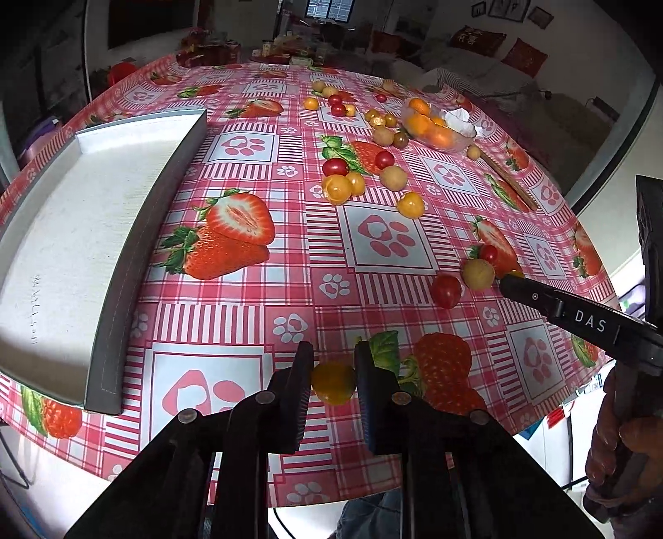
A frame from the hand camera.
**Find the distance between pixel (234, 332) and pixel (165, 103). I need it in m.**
The distance is about 0.426 meters.

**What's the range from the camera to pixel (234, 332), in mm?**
About 132 millimeters.

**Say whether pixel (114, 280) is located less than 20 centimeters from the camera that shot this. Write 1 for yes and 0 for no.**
1

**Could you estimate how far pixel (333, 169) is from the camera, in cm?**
The depth is 20.9 centimeters.

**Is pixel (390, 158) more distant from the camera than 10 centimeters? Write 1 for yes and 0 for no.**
1

